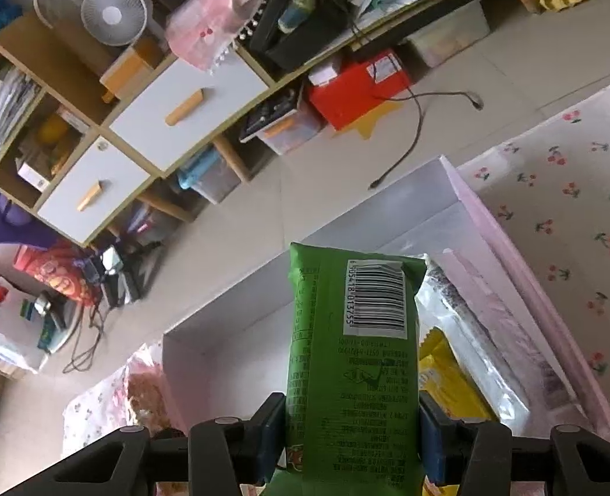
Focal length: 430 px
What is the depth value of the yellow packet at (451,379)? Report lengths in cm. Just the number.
19.6

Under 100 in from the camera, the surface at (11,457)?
Yes

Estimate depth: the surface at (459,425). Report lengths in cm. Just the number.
8.9

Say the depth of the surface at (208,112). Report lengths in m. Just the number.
0.971

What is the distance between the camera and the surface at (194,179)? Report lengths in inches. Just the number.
44.8

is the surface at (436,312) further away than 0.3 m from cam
No

